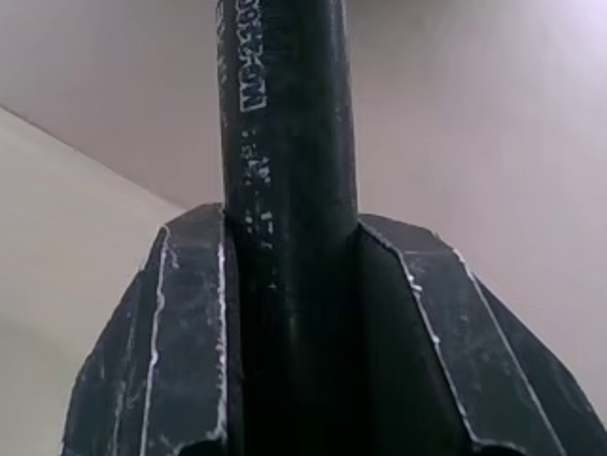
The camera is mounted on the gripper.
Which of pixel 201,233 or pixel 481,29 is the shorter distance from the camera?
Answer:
pixel 201,233
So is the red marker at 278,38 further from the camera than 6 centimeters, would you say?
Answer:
Yes
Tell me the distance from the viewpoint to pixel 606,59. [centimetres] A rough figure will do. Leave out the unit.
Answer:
31
